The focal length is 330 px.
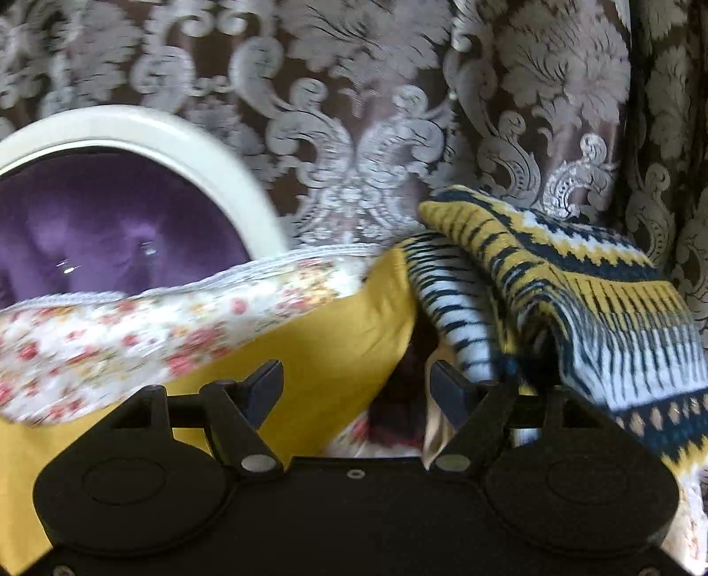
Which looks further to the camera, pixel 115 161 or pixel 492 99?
pixel 492 99

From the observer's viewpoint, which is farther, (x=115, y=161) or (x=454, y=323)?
(x=115, y=161)

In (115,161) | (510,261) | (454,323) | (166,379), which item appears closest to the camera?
(510,261)

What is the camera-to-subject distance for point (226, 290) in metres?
0.27

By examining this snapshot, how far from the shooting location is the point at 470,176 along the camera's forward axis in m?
0.32

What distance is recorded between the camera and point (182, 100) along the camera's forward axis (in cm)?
24.8

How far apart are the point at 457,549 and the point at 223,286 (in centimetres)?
27.9

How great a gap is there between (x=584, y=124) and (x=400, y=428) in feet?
0.97

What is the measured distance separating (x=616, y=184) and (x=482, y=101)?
0.15m

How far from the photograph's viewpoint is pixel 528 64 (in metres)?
0.22

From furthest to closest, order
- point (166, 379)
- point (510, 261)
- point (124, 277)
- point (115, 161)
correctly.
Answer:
point (124, 277) → point (115, 161) → point (166, 379) → point (510, 261)

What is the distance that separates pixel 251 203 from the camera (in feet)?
1.00

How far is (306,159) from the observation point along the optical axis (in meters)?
0.30

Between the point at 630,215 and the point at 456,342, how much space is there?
0.784 feet

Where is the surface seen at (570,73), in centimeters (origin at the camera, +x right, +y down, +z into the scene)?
(18.9, -19.2, 19.8)

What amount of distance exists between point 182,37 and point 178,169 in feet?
0.44

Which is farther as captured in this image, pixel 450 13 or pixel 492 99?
pixel 492 99

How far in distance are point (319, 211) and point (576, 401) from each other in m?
0.30

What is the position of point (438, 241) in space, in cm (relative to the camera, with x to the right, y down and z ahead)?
(5.4, -3.3, 21.4)

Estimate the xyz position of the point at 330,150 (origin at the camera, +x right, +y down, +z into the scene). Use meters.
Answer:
(-0.026, -0.133, 0.292)

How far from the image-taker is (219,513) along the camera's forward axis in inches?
1.65

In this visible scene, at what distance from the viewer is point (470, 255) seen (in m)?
0.19

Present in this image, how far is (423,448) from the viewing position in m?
0.16
